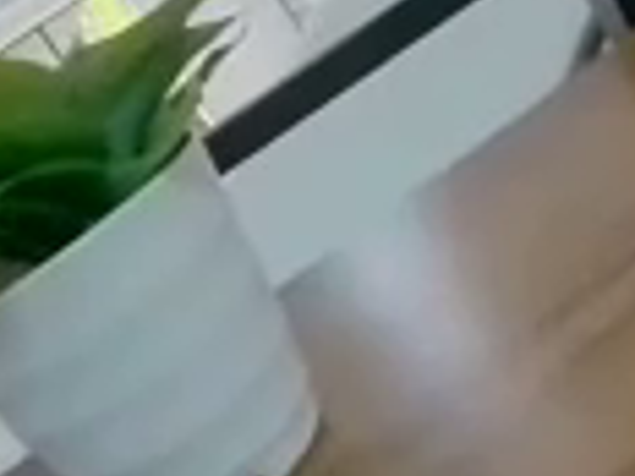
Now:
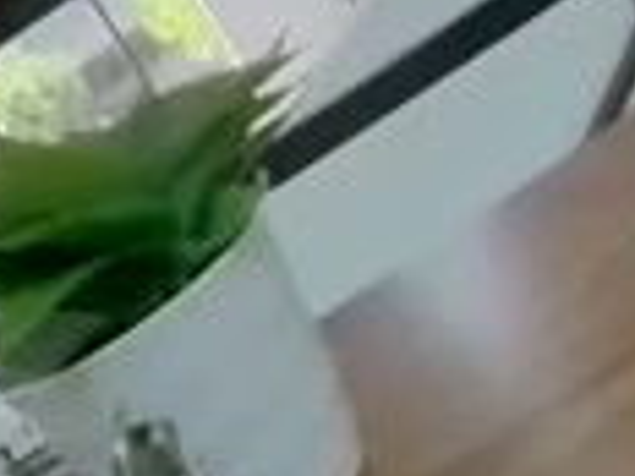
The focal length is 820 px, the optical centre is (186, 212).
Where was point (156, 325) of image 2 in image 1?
[85, 250]
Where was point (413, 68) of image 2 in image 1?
[358, 49]
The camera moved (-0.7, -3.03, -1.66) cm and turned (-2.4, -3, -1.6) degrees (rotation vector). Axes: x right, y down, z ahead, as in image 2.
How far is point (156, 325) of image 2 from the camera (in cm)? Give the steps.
Same point in image 1: (85, 250)
Lens distortion: small
Without the rotation = (85, 250) rotated by (2.4, 3, 1.6) degrees = (128, 213)
Shift in y = 213 - 325 = -112 px
Pixels from centre = 213 - 212 = 1 px
Depth = (focal length * move down - pixels from centre * move ahead) / shift = (820 * (-3.03) - 1 * (-1.66)) / (-112) = (-2484.6 - (-1.66)) / (-112) = -2482.94 / (-112) = 22.2 cm
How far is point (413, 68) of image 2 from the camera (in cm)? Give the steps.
Same point in image 1: (358, 49)
Lens distortion: small
Without the rotation = (358, 49) rotated by (2.4, 3, 1.6) degrees = (410, 16)
Shift in y = 16 - 68 = -52 px
Pixels from centre = 16 - 212 = -196 px
Depth = (focal length * move down - pixels from centre * move ahead) / shift = (820 * (-3.03) - (-196) * (-1.66)) / (-52) = (-2484.6 - 325.36) / (-52) = -2809.96 / (-52) = 54.0 cm
